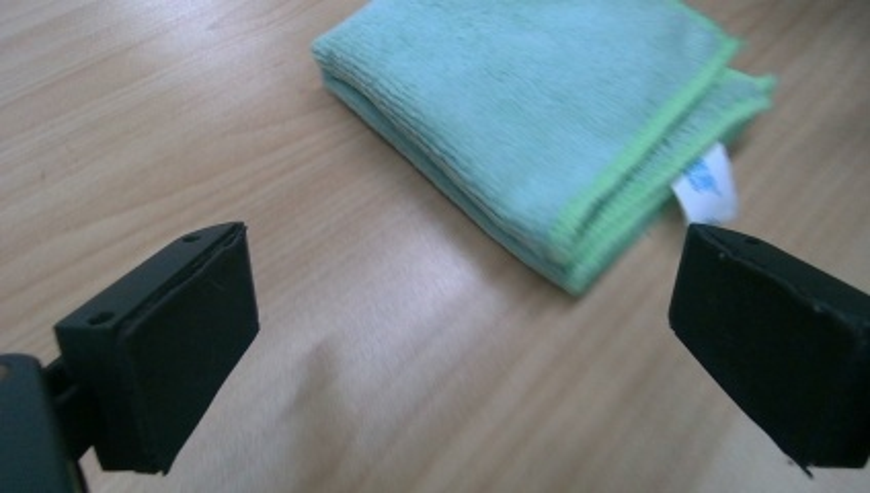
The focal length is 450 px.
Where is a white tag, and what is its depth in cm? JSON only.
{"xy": [704, 185], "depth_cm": 14.2}
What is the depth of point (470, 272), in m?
0.143
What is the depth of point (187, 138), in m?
0.162
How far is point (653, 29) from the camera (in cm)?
17.1
